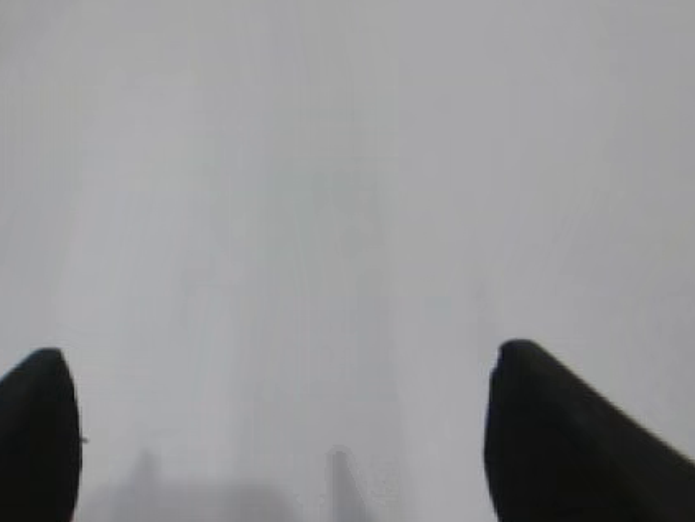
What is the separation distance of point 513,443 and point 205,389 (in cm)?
21.5

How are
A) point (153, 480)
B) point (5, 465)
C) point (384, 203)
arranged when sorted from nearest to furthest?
point (5, 465)
point (153, 480)
point (384, 203)

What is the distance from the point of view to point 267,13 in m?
0.421

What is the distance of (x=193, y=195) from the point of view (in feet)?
1.174

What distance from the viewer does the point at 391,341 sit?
328 millimetres

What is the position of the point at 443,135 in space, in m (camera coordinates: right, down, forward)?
(0.046, -0.059, 0.385)

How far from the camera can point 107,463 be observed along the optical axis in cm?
29.3

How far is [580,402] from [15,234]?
0.295 metres

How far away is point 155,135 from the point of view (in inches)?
14.70

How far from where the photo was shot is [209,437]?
302 millimetres

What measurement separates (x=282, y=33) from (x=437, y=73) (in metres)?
0.082

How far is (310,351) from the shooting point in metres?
0.323

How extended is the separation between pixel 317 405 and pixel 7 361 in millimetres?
122

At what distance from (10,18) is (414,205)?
23.1cm

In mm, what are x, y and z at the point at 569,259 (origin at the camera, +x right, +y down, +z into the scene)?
(95, -1, 354)

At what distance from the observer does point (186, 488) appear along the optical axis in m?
0.292

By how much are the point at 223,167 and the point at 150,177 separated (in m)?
0.033

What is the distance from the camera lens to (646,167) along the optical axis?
38.4 centimetres

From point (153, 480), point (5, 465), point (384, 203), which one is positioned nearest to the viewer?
point (5, 465)

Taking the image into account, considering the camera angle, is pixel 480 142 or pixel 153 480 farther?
pixel 480 142

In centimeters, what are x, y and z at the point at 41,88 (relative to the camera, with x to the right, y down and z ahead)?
(-14.8, -8.4, 38.3)

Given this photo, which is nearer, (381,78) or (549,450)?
(549,450)
